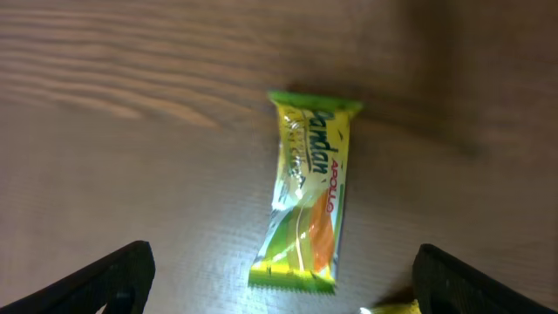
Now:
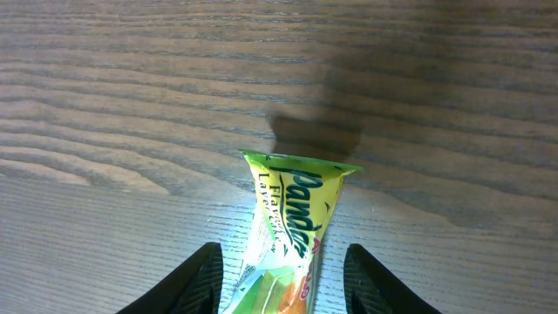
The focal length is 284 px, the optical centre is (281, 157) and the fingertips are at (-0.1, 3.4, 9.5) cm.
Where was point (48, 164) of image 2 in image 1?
[105, 99]
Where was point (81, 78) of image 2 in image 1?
[150, 27]
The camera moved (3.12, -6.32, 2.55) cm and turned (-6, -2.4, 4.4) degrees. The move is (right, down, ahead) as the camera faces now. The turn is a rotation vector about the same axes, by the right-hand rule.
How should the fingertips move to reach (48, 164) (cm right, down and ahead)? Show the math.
Same point in image 1: (105, 99)
Lens distortion: small
Without the rotation = (105, 99) rotated by (6, 2.4, -4.4) degrees = (112, 83)
Shift in y = 83 − 164 = -81 px
Pixels from centre = 83 − 157 = -74 px
Depth = (focal length × move down − pixels from centre × move ahead) / shift = (284 × (-6.32) − (-74) × 2.55) / (-81) = (-1794.88 − (-188.7)) / (-81) = -1606.18 / (-81) = 19.8 cm
Right of the camera ≈ -16.5 cm
Down from the camera ≈ 0.5 cm
From the fingertips = (right, down, depth) − fingertips = (-16.5, 0.5, 19.8) − (-0.1, 3.4, 9.5) = (-16.4, -2.9, 10.3) cm
Would the fingertips close on that exact spot? no
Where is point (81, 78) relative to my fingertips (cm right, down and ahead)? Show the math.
Same point in image 1: (150, 27)
Lens distortion: small
Without the rotation = (150, 27) rotated by (6, 2.4, -4.4) degrees = (147, 3)
Shift in y = 3 − 78 = -75 px
Pixels from centre = 3 − 157 = -154 px
Depth = (focal length × move down − pixels from centre × move ahead) / shift = (284 × (-6.32) − (-154) × 2.55) / (-75) = (-1794.88 − (-392.7)) / (-75) = -1402.18 / (-75) = 18.7 cm
Right of the camera ≈ -13.3 cm
Down from the camera ≈ -5.3 cm
From the fingertips = (right, down, depth) − fingertips = (-13.3, -5.3, 18.7) − (-0.1, 3.4, 9.5) = (-13.2, -8.7, 9.2) cm
Would the fingertips close on that exact spot? no
